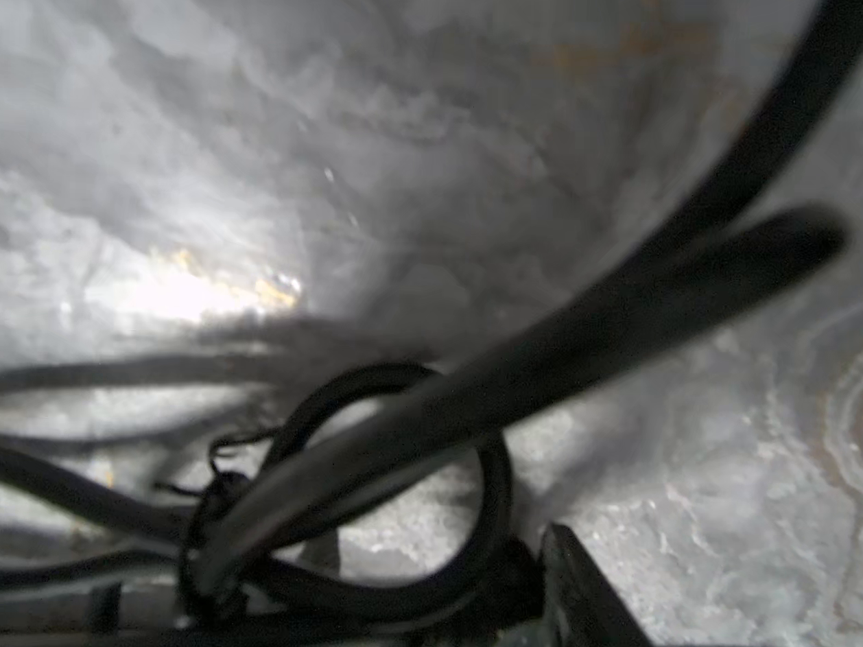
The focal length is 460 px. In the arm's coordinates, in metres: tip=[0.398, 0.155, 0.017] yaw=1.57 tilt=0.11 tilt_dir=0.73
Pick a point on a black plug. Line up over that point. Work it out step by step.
Black plug: at (469, 646)
Going straight down, the gripper lands at: (445, 519)
Gap right in the picture ≈ 0.003 m
Gap up in the picture ≈ -0.010 m
Picture right, in the arm's axes = (cos(yaw), sin(yaw)) = (cos(1.57), sin(1.57)) = (0.001, 1.000)
Picture up, in the arm's axes = (-sin(yaw), cos(yaw)) = (-1.000, 0.001)
Move = gap right × picture right + gap up × picture up = 0.003 × (0.001, 1.000) + (-0.010) × (-1.000, 0.001) = (0.010, 0.003) m
Target = tip + move = (0.398, 0.155) + (0.010, 0.003) = (0.408, 0.158) m
Length of the move = √(0.010² + 0.003²) = 0.010 m
Lined up already (within 0.02 m)? 0.010 < 0.02, so yes
